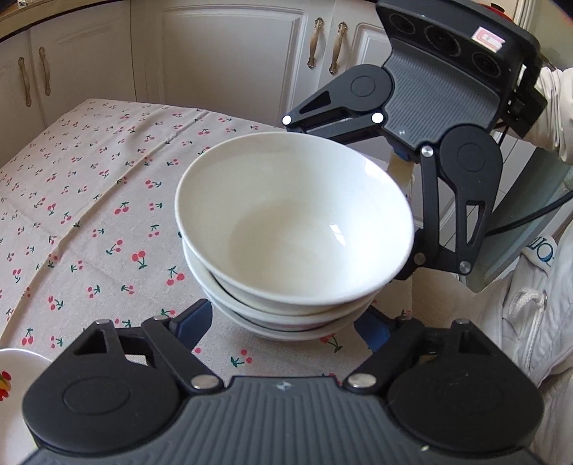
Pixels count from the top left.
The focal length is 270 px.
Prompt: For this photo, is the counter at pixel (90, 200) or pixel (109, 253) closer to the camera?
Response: Pixel (109, 253) is nearer.

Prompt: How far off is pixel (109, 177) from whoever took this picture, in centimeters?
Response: The depth is 24.1 cm.

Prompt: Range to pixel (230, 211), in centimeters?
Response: The depth is 14.7 cm.

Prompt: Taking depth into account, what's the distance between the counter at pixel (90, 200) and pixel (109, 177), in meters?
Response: Roughly 0.036 m.

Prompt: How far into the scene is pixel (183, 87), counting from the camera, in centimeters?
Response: Roughly 70.7 cm.

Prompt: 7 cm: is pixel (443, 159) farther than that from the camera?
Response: Yes.

